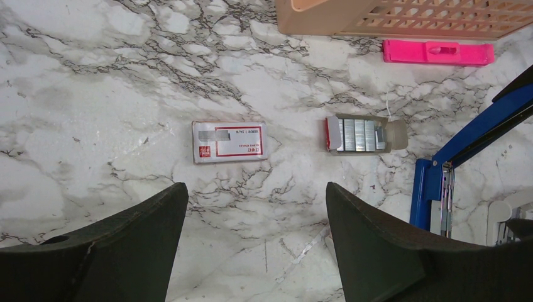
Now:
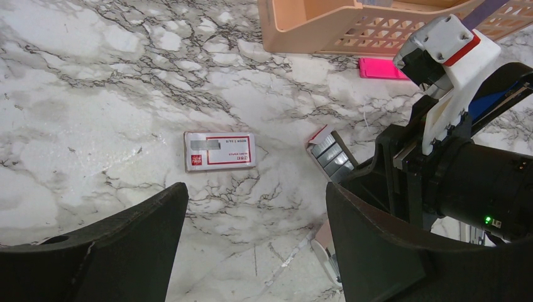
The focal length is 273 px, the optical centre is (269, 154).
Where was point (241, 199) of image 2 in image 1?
[252, 193]
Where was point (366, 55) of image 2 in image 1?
[392, 37]
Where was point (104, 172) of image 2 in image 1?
[110, 163]
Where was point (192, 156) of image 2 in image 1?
[200, 148]
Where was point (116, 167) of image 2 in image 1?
[122, 157]
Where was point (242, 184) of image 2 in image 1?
[253, 177]
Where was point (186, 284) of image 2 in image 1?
[195, 278]
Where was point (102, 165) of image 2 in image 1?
[108, 156]
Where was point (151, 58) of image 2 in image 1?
[157, 42]
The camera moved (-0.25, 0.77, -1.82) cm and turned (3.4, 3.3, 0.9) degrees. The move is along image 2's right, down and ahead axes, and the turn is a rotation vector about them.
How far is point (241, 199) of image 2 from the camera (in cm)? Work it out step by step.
Match in image 1: (252, 193)
Lens distortion: small
With the camera's turn undone = (252, 193) rotated by (-3.4, -3.3, -0.9) degrees = (237, 210)
Disparity in y = 210 - 199 = 11 px
Pixels from centre = 210 - 154 = 56 px
Depth = (focal length * move down - pixels from centre * move ahead) / disparity = (273 * 0.77 - 56 * (-1.82)) / 11 = (210.21 - (-101.92)) / 11 = 312.13 / 11 = 28.4 cm
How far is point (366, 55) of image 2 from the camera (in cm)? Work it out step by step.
Match in image 1: (392, 37)
Lens distortion: small
With the camera's turn undone = (392, 37) rotated by (-3.4, -3.3, -0.9) degrees = (369, 56)
Disparity in x = 369 - 366 = 3 px, too small to triangulate
Depth: about 35.8 cm
